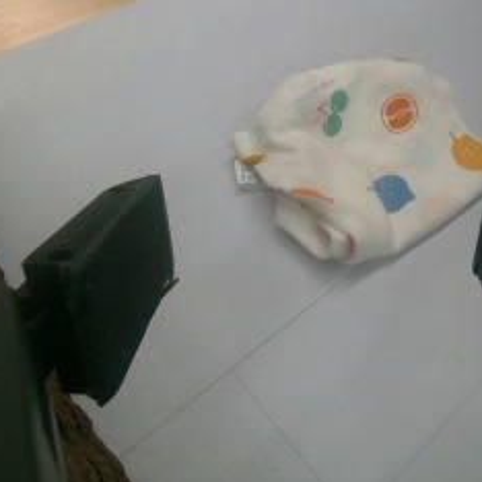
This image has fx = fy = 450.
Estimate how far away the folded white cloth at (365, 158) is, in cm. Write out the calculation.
True size ≈ 13.1 cm
Endpoints: (299, 74), (425, 234)
Apparent size = sqrt((425 - 299)^2 + (234 - 74)^2) = 204 px
Distance = focal length * true size / apparent size = 450 * 13.1 / 204 = 28.9 cm
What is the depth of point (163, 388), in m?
0.218
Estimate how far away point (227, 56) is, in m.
0.350
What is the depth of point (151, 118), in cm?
31.0
